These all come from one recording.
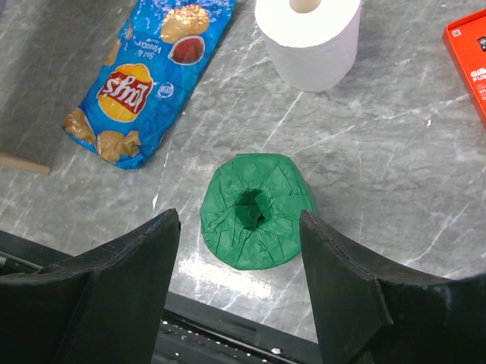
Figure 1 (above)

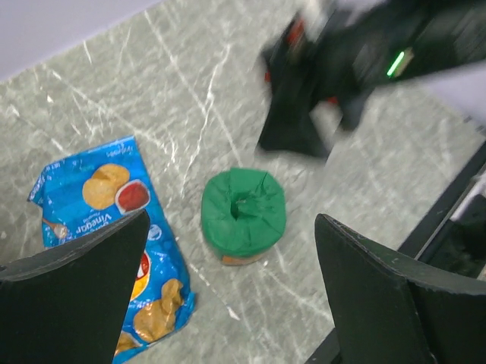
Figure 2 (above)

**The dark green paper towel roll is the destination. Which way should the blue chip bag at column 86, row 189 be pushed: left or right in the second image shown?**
right

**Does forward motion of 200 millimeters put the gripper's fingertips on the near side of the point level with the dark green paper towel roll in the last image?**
no

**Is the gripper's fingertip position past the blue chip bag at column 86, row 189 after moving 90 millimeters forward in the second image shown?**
no

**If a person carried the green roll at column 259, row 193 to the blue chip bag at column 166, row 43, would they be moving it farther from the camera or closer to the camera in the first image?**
farther

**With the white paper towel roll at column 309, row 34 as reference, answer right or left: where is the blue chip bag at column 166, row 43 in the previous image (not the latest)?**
left

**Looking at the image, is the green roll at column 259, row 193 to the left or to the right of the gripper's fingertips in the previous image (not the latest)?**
right

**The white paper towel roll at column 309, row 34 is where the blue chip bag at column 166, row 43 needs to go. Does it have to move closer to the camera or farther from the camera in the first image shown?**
closer

